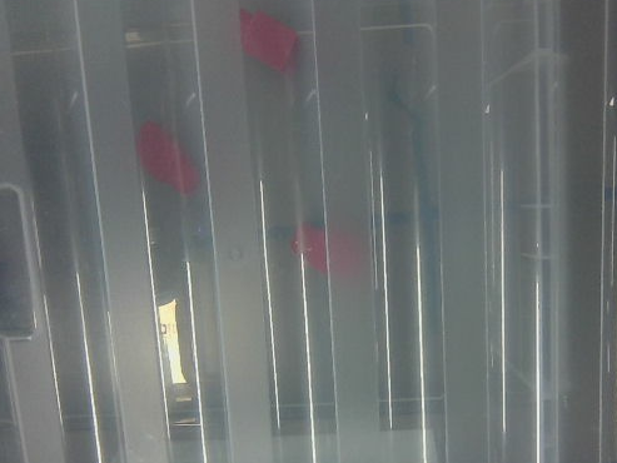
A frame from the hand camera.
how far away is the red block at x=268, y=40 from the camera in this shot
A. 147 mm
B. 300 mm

B. 300 mm

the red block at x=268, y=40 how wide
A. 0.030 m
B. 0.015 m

A. 0.030 m

